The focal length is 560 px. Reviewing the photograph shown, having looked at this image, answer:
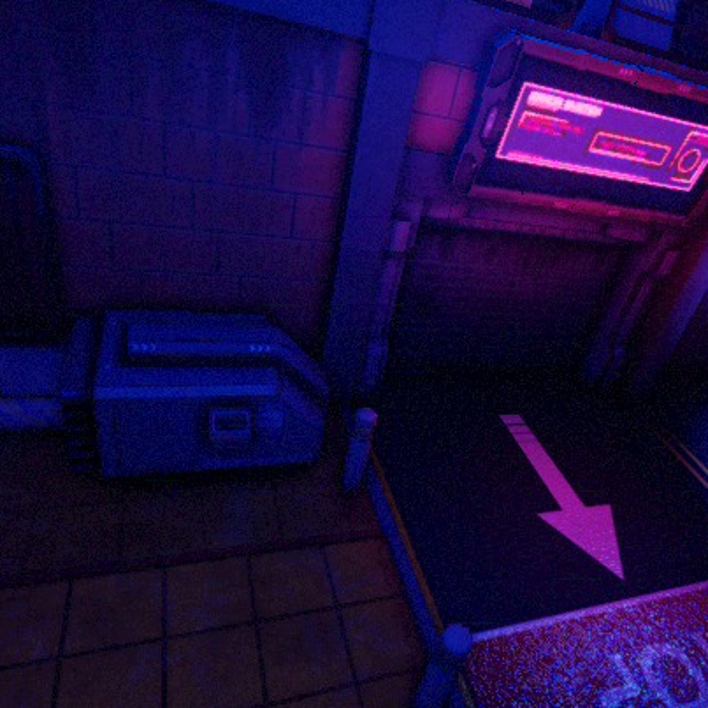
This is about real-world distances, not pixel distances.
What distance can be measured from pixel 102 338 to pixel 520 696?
507cm

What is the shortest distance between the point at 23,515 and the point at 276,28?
4.91m

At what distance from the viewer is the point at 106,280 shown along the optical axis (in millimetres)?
6283

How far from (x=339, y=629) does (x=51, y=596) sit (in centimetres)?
233

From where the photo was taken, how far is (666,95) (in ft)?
19.2

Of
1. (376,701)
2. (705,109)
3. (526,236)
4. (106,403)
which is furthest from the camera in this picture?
(526,236)

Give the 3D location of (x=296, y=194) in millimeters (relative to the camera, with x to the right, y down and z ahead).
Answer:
(-562, -1671, 6195)

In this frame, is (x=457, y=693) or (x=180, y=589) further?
(x=180, y=589)

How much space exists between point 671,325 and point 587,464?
9.06 feet

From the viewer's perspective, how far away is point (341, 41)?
5488mm

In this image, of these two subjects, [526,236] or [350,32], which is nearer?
[350,32]

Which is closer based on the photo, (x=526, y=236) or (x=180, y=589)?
(x=180, y=589)

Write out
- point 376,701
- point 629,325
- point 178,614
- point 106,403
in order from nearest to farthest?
1. point 376,701
2. point 178,614
3. point 106,403
4. point 629,325

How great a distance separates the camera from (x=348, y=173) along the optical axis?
602cm

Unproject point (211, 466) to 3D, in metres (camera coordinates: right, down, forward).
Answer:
(-1.38, 1.14, 5.83)

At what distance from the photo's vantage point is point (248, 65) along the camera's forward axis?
5.45m

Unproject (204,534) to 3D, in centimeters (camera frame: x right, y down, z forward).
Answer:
(-138, 173, 550)

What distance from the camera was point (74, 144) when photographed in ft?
18.2

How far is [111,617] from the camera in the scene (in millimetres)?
4714

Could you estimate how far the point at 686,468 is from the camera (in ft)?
25.6

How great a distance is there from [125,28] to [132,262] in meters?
2.11

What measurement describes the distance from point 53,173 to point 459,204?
427cm

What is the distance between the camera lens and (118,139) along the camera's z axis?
18.3 feet
